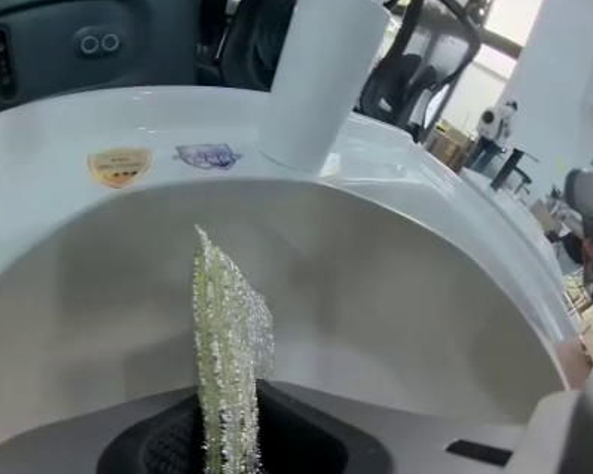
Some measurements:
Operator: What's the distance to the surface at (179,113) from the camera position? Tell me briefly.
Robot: Looks like 0.145 m.
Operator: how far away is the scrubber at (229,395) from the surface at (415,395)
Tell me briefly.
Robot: Estimated: 0.157 m.
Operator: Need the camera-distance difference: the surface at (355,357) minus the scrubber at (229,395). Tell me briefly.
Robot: Estimated 0.096 m.
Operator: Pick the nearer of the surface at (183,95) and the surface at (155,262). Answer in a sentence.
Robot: The surface at (155,262) is closer to the camera.
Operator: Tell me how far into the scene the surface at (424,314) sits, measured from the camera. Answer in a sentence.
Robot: The camera is 0.161 m from the surface at (424,314).
